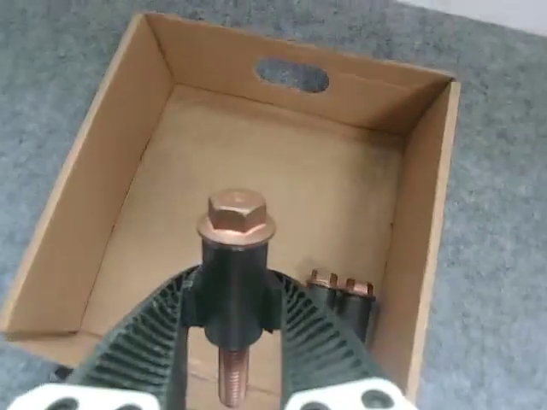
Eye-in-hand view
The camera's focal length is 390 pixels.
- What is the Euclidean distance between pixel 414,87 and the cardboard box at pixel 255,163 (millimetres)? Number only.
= 109
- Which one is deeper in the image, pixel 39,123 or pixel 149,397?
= pixel 39,123
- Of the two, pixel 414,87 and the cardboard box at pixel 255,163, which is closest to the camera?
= pixel 414,87
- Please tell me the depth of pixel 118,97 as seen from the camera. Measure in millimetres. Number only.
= 220
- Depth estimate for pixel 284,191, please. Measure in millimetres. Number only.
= 260
